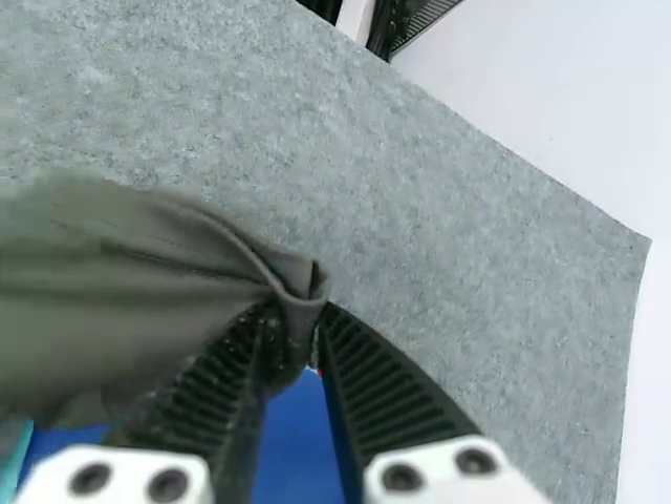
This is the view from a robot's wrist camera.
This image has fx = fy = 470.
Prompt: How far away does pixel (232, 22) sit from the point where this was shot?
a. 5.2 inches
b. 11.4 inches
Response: b

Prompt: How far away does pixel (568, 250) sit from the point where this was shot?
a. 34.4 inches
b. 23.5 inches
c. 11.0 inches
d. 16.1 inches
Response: d

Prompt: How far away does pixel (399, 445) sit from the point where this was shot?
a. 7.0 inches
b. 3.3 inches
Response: b

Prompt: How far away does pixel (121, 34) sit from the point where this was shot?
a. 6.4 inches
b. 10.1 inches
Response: b

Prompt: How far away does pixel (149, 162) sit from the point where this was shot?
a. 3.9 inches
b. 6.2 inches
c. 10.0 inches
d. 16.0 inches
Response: c

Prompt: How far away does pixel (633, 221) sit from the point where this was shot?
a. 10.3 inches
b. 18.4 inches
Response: b

